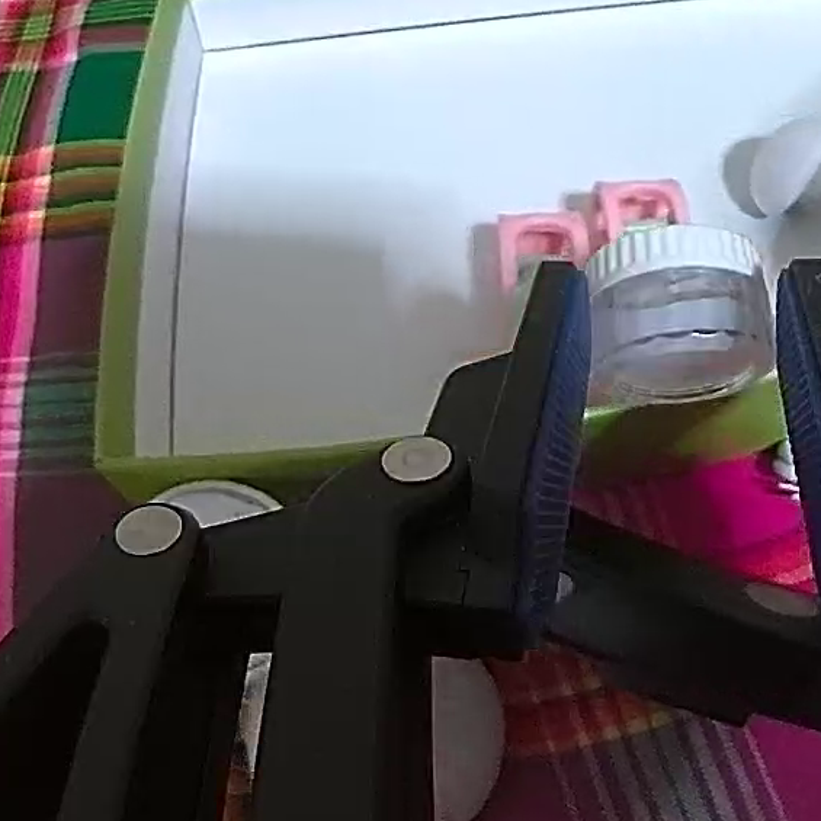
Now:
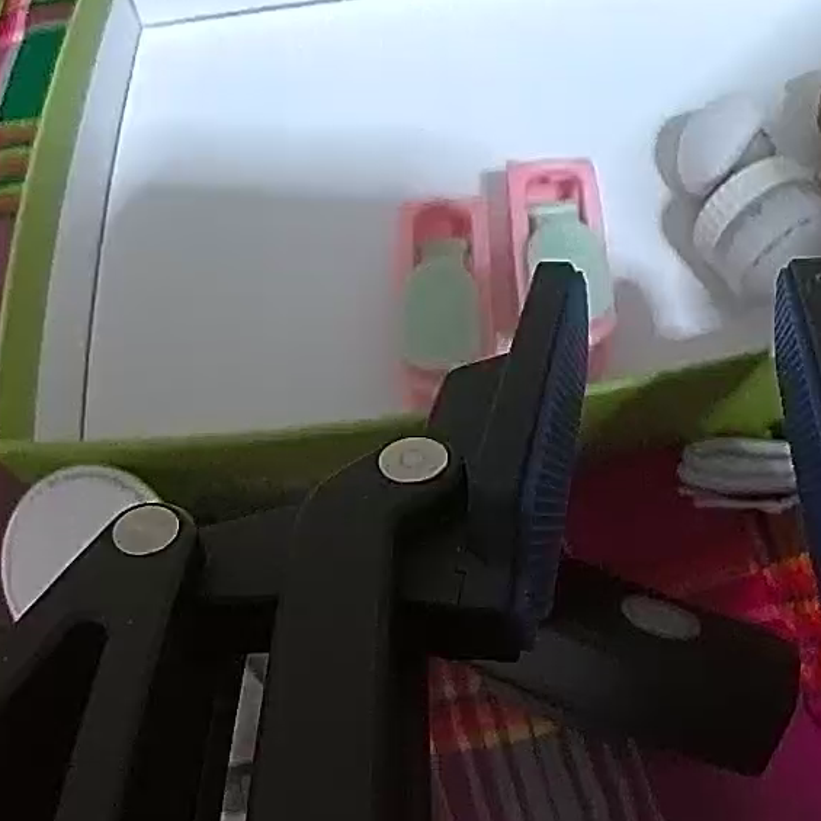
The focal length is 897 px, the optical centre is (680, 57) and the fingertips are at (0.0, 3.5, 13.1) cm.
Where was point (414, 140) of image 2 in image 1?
[489, 165]
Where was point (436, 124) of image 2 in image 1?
[510, 150]
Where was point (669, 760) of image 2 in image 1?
[796, 738]
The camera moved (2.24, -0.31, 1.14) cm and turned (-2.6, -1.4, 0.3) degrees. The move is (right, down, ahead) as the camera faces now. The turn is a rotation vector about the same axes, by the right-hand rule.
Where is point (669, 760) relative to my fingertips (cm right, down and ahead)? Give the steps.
In image 1: (796, 738)
Lens distortion: too large to triangulate
Estimated depth ≈ 11.3 cm
Right of the camera ≈ -0.2 cm
Down from the camera ≈ 11.5 cm
Offset = (right, down, depth) - fingertips = (-0.2, 11.5, 11.3) - (0.0, 3.5, 13.1) = (-0.2, 8.0, -1.8) cm
Is that point where the fingertips would close? no
